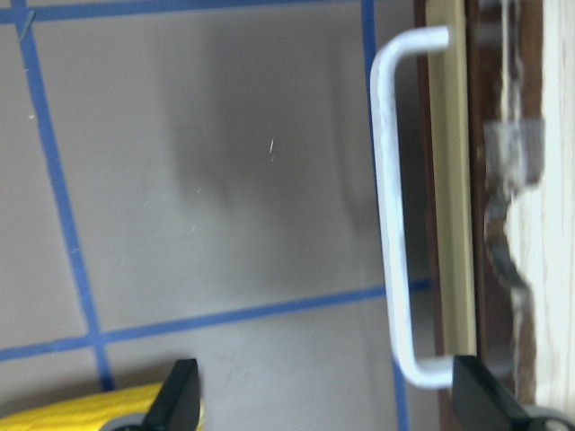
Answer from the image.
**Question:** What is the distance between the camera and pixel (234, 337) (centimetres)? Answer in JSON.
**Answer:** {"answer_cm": 34.7}

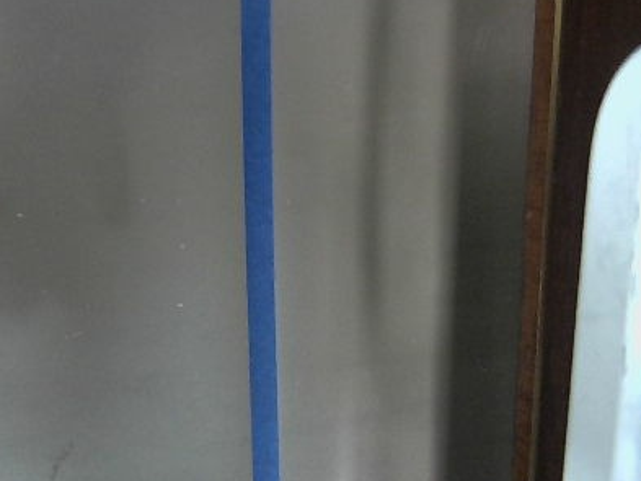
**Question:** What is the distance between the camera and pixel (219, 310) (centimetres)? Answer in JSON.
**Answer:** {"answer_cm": 25.8}

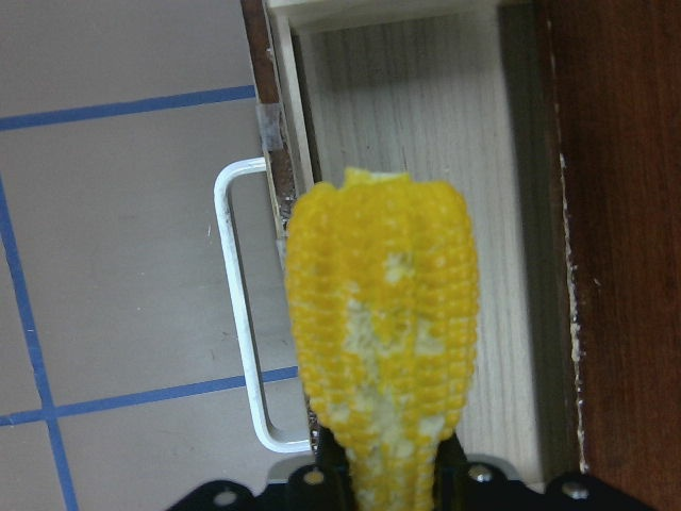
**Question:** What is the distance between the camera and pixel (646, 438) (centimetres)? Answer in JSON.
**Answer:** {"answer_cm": 22.7}

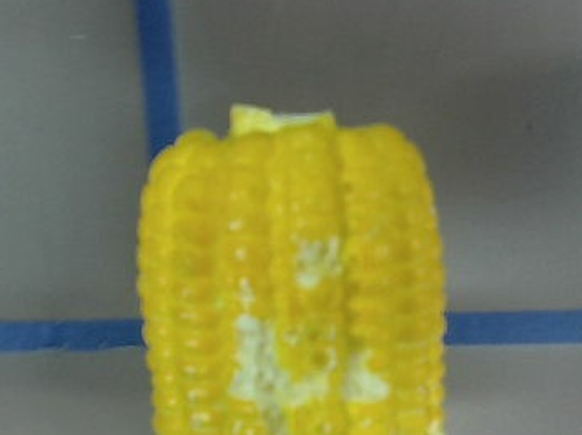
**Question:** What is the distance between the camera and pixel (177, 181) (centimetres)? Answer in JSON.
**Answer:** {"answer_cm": 12.2}

